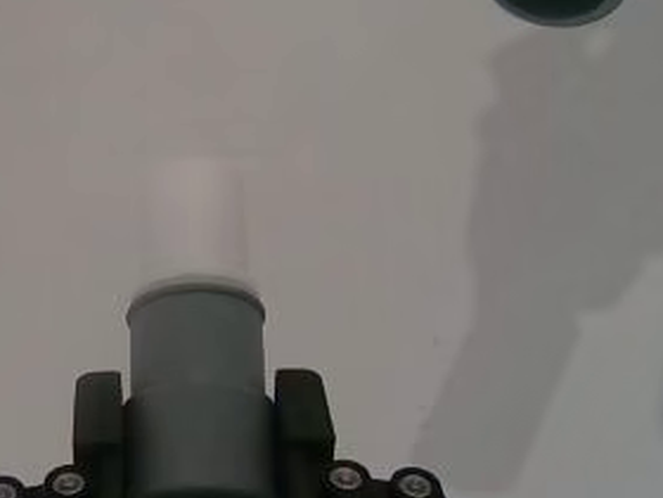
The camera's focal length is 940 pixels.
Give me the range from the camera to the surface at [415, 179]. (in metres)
Approx. 0.325 m

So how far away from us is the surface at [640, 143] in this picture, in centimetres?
Approx. 30.6 cm

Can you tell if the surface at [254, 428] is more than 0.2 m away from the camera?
No

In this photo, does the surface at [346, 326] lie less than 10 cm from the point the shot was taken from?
No

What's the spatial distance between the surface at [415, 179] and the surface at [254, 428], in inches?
Approx. 7.4 in

